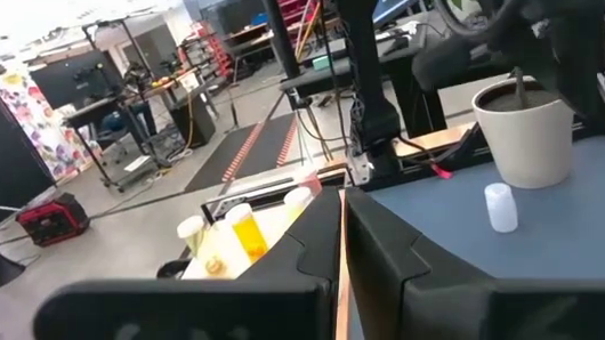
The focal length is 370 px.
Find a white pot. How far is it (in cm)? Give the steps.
Pixel: (524, 135)
Edge pixels: (509, 78), (553, 184)
Size in the image = √((553 - 509)² + (184 - 78)²) = 115 px
Physical size ≈ 17.1 cm
Depth = focal length × physical size / size in the image = 370 × 17.1 / 115 = 55.0 cm
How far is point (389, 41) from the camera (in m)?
1.129
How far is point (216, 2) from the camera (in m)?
4.890
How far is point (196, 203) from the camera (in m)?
3.044
